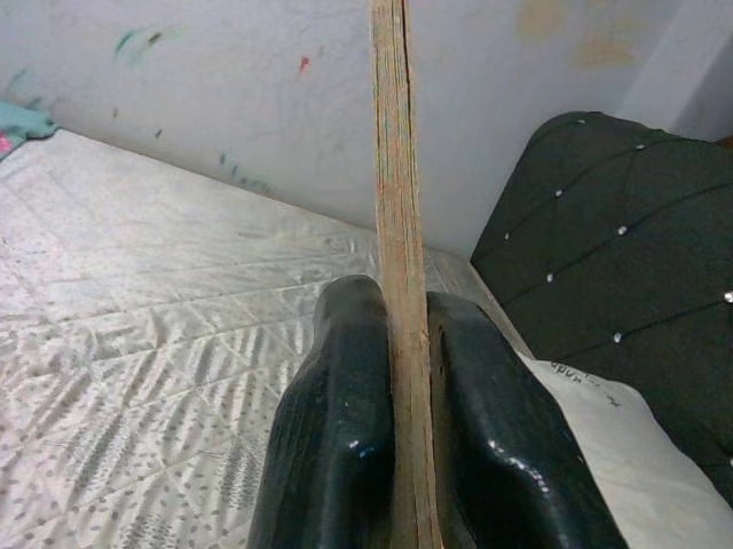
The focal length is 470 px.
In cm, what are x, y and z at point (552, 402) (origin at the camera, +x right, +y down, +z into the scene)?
(2.5, 1.8, 6.5)

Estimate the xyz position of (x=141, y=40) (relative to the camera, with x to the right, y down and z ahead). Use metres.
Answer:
(-0.610, -0.609, 1.197)

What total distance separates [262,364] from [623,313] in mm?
671

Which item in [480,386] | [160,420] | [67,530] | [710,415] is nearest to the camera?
[480,386]

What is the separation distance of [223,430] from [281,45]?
104.1 cm

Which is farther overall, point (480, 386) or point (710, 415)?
point (710, 415)

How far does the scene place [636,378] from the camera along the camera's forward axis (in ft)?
2.708

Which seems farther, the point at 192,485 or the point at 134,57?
the point at 134,57

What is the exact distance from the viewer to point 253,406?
24.87 inches

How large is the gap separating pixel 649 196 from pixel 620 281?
17.8 centimetres

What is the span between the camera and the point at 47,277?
0.703 metres

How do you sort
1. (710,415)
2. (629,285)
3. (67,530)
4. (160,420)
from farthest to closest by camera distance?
(629,285)
(710,415)
(160,420)
(67,530)

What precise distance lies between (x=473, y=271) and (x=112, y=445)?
1.116 metres

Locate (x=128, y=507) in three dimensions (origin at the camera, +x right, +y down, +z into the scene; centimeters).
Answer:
(-24.4, 23.0, 45.4)

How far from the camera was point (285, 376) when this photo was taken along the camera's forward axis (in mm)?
708

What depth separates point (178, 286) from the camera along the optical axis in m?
0.806

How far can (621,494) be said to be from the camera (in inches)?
20.78

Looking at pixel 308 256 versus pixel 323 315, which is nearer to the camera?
pixel 323 315

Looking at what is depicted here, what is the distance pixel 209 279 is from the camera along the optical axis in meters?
0.865

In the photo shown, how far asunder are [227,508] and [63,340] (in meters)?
0.323

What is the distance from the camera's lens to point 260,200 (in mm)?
1318

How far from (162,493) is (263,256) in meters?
0.609

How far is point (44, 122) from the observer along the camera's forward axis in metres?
1.164
